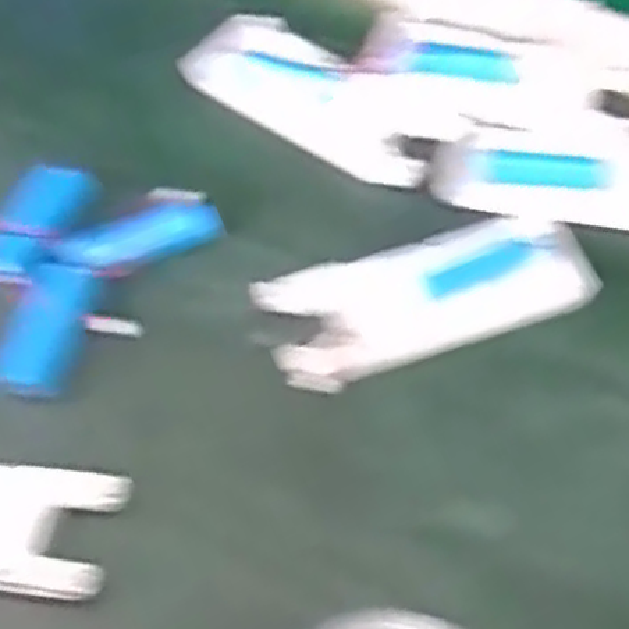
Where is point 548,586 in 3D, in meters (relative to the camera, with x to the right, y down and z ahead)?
(0.073, 0.085, 0.326)

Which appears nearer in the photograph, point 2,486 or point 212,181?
point 2,486

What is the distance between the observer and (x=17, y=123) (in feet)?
1.50

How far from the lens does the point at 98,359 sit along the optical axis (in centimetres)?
38.6

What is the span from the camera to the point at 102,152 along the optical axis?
1.459ft

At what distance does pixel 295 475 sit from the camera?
0.35m

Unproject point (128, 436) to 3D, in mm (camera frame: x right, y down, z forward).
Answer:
(-63, 42, 371)

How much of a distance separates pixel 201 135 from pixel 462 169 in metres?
0.11

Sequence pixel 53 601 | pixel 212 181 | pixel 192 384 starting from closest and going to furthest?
pixel 53 601 → pixel 192 384 → pixel 212 181

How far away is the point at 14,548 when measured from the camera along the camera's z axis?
34.0cm

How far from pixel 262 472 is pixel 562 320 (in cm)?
11.9

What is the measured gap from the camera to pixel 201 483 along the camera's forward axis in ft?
1.17

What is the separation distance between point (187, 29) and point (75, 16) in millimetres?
54

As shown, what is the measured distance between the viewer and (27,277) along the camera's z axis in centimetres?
39.6

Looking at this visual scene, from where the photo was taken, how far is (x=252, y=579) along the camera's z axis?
0.34m

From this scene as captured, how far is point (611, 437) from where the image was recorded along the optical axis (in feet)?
1.15

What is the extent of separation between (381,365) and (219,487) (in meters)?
0.07

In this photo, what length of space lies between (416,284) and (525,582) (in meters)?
0.12

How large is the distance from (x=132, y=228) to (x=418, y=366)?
0.395 feet

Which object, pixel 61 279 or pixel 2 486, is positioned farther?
pixel 61 279

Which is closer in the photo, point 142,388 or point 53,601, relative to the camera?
point 53,601

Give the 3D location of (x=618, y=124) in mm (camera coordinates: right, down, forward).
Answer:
(121, -76, 412)

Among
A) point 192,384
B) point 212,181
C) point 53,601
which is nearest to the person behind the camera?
point 53,601
